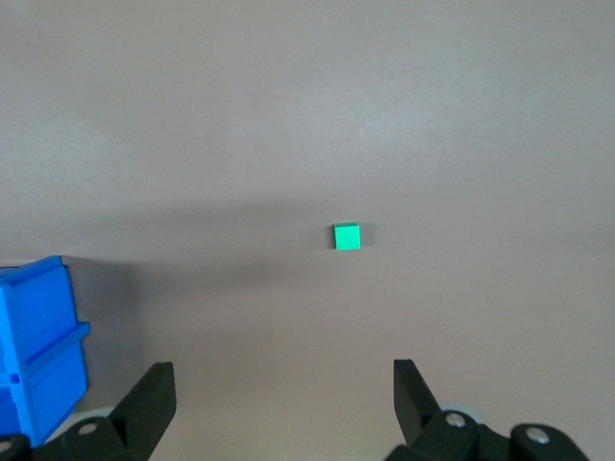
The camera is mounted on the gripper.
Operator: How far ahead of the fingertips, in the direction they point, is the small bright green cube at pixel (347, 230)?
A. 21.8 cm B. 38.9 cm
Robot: B
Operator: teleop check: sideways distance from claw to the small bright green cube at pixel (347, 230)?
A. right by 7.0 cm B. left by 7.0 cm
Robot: A
